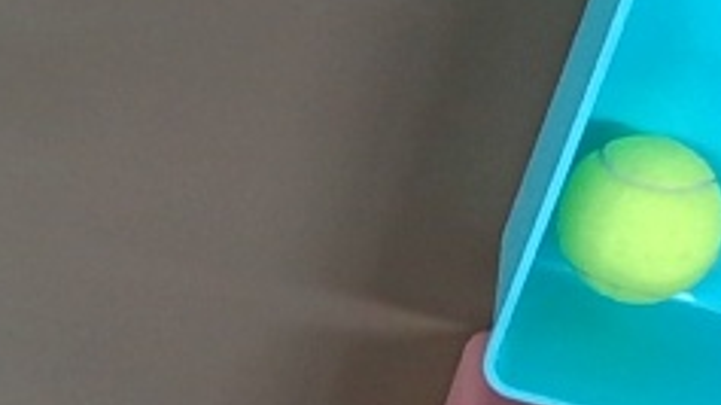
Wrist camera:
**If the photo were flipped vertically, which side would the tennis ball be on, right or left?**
Right

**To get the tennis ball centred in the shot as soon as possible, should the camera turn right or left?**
Right

